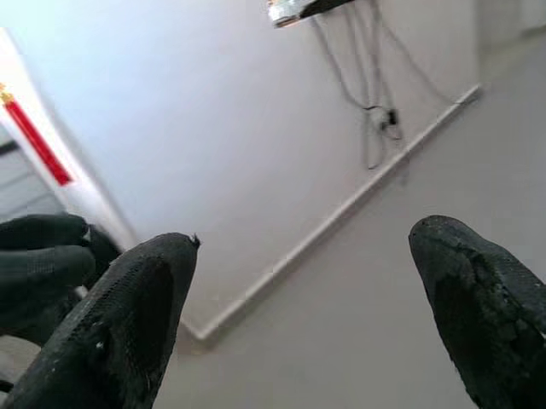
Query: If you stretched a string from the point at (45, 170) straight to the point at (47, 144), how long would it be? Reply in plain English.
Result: It's about 18.7 cm.
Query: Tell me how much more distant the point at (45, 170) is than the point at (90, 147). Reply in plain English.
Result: 20.7 cm behind.
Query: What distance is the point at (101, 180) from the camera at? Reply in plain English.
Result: Close to 88.4 cm.
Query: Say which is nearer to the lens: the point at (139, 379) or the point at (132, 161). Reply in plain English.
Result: The point at (139, 379) is closest.
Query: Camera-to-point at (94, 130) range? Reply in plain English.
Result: 84.6 cm, roughly.
